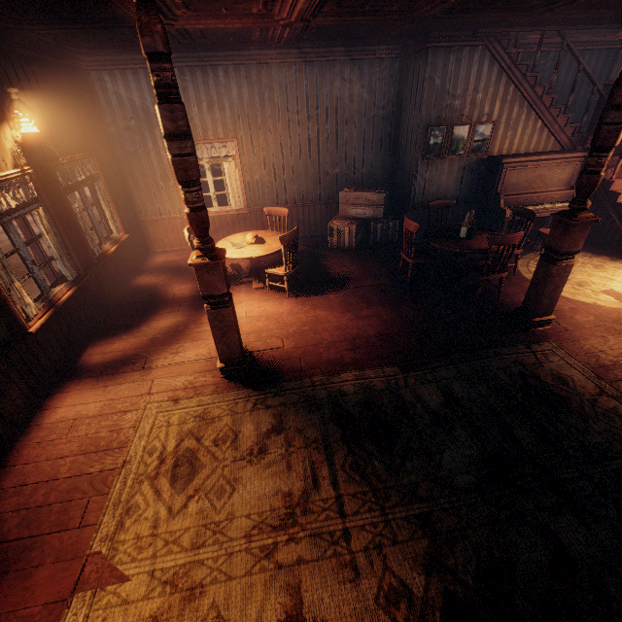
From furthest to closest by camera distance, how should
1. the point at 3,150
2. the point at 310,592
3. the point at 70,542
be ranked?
the point at 3,150 > the point at 70,542 > the point at 310,592

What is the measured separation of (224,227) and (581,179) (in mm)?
7018

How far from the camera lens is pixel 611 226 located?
6.79m

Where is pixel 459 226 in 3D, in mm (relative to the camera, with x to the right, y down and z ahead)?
(2951, -1674, 6191)

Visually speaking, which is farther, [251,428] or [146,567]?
[251,428]

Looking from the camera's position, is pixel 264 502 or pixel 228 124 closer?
pixel 264 502

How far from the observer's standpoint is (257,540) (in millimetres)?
2512

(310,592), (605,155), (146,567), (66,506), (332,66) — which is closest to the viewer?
(310,592)

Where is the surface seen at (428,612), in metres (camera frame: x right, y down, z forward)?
(0.79, 2.04, 2.10)

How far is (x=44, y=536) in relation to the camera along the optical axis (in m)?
2.64

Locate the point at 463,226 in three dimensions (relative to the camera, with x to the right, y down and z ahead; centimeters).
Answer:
(272, -150, 556)

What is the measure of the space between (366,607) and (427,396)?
6.85ft

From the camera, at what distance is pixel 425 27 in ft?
16.8

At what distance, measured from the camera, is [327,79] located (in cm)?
677

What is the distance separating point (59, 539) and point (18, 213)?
3.74 meters

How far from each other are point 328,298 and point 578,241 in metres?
3.60

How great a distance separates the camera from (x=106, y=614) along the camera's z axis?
219 centimetres

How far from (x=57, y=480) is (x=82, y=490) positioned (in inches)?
12.7

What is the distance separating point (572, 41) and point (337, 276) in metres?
7.67

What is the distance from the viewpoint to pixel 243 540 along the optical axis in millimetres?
2518

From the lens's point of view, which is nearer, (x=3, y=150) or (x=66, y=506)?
(x=66, y=506)

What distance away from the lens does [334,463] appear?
3023 mm

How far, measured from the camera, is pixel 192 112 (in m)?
6.69
